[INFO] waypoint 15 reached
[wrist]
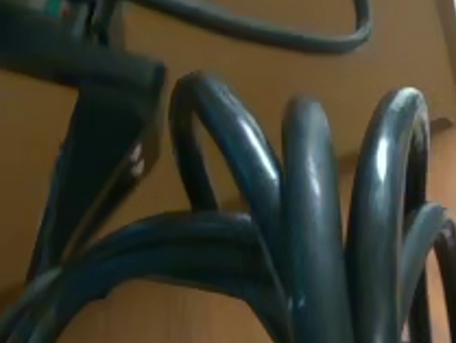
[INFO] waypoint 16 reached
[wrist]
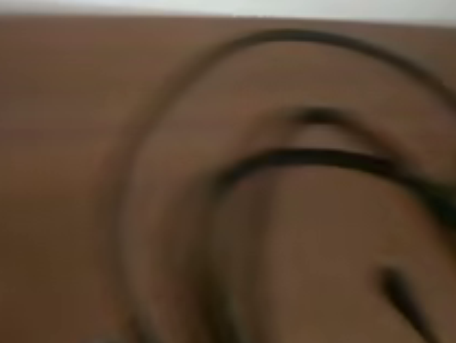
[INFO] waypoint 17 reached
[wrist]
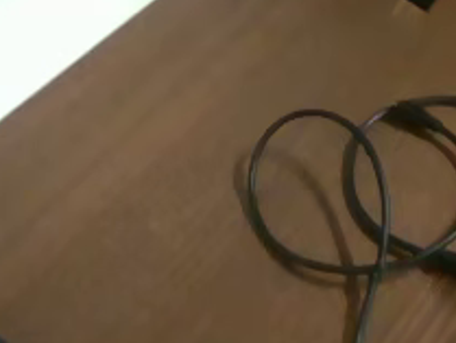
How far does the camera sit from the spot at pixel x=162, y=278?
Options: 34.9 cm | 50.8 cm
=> 50.8 cm
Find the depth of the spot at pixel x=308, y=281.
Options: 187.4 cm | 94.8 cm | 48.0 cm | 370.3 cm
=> 48.0 cm
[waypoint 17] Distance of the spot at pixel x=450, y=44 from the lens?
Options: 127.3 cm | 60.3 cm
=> 60.3 cm
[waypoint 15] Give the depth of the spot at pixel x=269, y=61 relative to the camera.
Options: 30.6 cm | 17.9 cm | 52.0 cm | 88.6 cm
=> 88.6 cm
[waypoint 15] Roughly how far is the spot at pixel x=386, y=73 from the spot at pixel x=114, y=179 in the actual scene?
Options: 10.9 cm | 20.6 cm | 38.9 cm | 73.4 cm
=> 73.4 cm
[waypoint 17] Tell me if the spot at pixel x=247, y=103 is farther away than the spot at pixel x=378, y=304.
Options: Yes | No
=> Yes
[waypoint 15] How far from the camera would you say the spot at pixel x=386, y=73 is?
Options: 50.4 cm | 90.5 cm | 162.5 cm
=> 90.5 cm
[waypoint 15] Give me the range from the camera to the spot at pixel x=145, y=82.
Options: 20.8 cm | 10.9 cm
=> 20.8 cm
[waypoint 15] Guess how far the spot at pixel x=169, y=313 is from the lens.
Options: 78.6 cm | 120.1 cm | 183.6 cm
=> 78.6 cm
